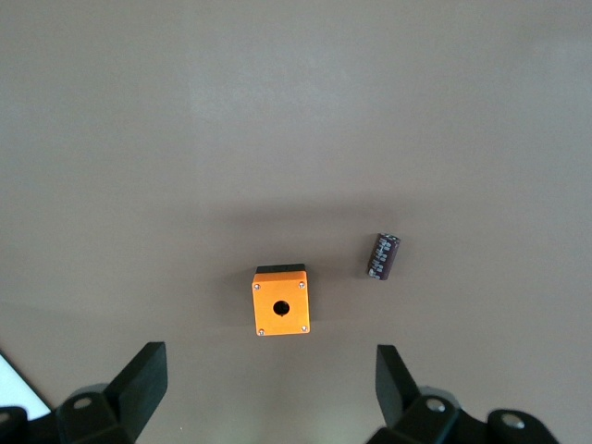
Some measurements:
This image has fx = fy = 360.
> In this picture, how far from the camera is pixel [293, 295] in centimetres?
47.0 centimetres.
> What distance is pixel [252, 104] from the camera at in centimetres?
47.4 centimetres.
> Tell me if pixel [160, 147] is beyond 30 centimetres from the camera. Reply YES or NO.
YES.
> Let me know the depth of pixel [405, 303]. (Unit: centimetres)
54.3 centimetres.
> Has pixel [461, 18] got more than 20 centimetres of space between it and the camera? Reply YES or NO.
YES.
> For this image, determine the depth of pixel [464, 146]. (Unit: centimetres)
49.0 centimetres.
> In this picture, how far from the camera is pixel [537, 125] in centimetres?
48.4 centimetres.
